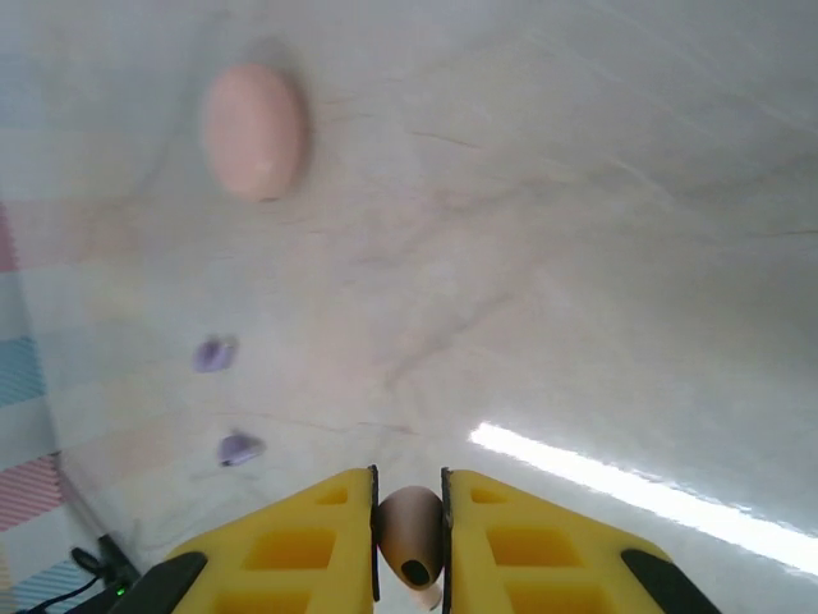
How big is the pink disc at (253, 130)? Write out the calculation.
Actual span ≈ 4.7 cm
Edge pixels: (253, 64), (253, 200)
Span in the image = 200 − 64 = 136 px
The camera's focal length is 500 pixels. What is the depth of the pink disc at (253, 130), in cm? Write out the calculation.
Depth = focal length × actual span ÷ span in the image = 500 × 4.7 ÷ 136 = 17.3 cm
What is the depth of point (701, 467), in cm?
11.5
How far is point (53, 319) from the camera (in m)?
0.521
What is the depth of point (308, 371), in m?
0.217
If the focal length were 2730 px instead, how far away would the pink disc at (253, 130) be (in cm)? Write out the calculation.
Depth = focal length × actual span ÷ span in the image = 2730 × 4.7 ÷ 136 = 94.3 cm
